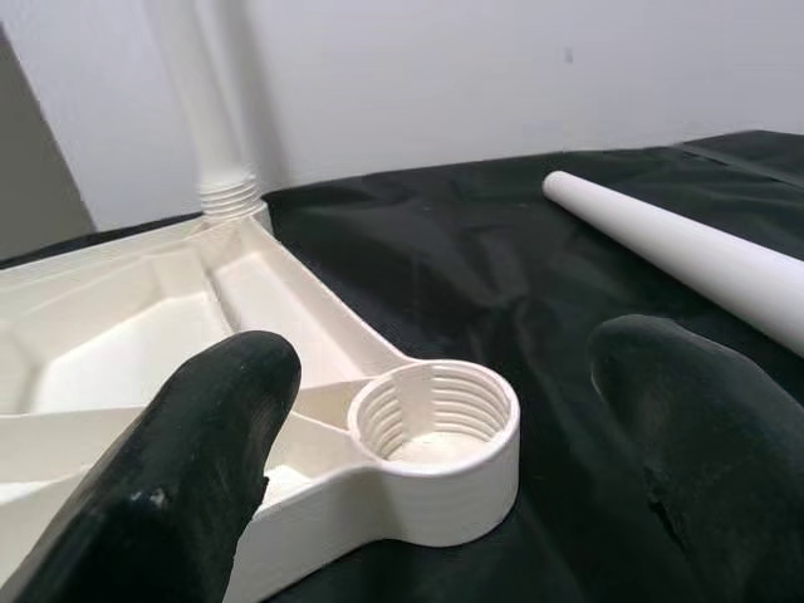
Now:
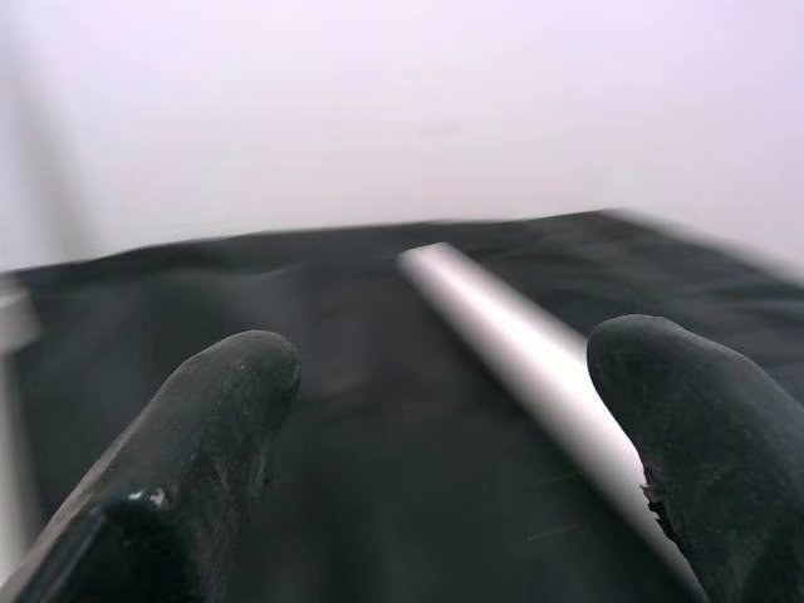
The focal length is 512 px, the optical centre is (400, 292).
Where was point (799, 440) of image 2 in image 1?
on the gripper
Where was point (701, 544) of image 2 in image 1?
on the gripper
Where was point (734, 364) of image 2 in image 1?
on the gripper
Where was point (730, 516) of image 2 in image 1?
on the gripper
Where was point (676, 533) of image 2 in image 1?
on the gripper
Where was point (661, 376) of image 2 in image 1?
on the gripper
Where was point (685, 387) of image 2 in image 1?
on the gripper
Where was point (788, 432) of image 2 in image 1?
on the gripper
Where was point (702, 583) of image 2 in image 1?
on the gripper
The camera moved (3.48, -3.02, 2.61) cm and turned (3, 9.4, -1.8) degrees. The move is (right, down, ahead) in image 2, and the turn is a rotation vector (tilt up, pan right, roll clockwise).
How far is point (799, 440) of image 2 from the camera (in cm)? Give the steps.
In image 1: it moves with the camera, so can't triangulate
Estimated depth ≈ 5.9 cm
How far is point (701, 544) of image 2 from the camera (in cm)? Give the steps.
In image 1: it moves with the camera, so can't triangulate
Estimated depth ≈ 6.7 cm
